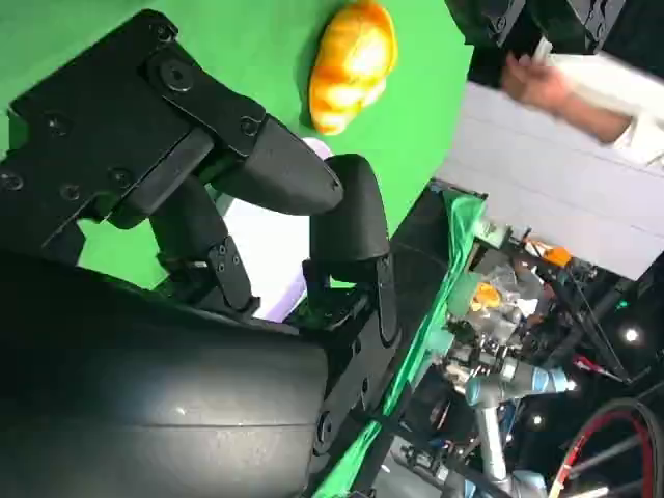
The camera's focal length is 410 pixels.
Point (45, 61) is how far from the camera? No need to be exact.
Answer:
approx. 16 cm
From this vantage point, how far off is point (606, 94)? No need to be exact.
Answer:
approx. 73 cm
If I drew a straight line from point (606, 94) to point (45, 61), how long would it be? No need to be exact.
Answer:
approx. 86 cm
